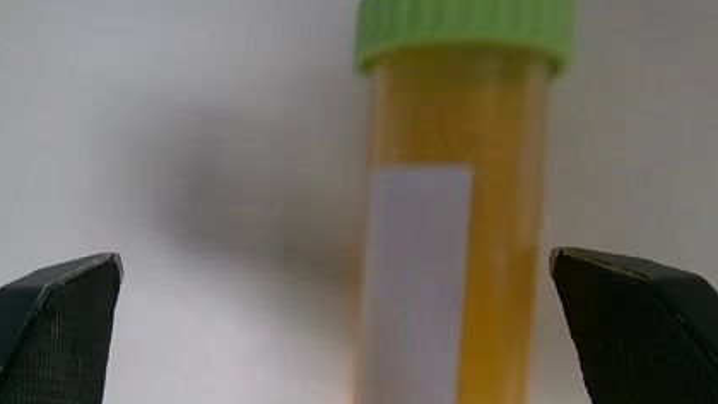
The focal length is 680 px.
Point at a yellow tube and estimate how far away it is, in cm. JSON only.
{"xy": [457, 101], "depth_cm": 11.0}
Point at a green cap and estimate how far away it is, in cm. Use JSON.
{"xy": [452, 0], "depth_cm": 10.8}
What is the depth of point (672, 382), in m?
0.075
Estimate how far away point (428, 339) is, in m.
0.111
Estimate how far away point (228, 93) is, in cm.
14.2
